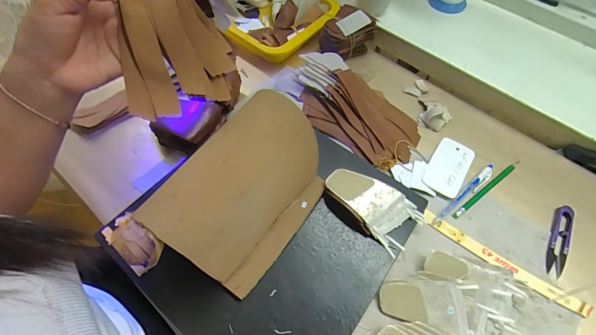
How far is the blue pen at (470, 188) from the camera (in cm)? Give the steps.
Edge pixels: (432, 224), (493, 166)
Real size parallel to the image plane ≈ 11.7 cm
Apparent size = √((493 - 432)² + (224 - 166)²) = 84 px
Focal length ≈ 310 px
Depth = focal length × real size / apparent size = 310 × 11.7 / 84 = 43.2 cm
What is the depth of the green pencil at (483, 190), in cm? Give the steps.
Edge pixels: (453, 217), (518, 161)
Real size parallel to the image plane ≈ 12.1 cm
Apparent size = √((518 - 453)² + (217 - 161)²) = 86 px
Depth = focal length × real size / apparent size = 310 × 12.1 / 86 = 43.6 cm
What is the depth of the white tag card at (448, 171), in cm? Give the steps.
Edge pixels: (460, 143), (437, 192)
Real size parallel to the image plane ≈ 8.1 cm
Apparent size = √((460 - 437)² + (192 - 143)²) = 54 px
Depth = focal length × real size / apparent size = 310 × 8.1 / 54 = 46.5 cm
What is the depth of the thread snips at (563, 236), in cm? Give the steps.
Edge pixels: (570, 206), (555, 278)
Real size parallel to the image plane ≈ 9.5 cm
Apparent size = √((570 - 555)² + (278 - 206)²) = 74 px
Depth = focal length × real size / apparent size = 310 × 9.5 / 74 = 39.8 cm
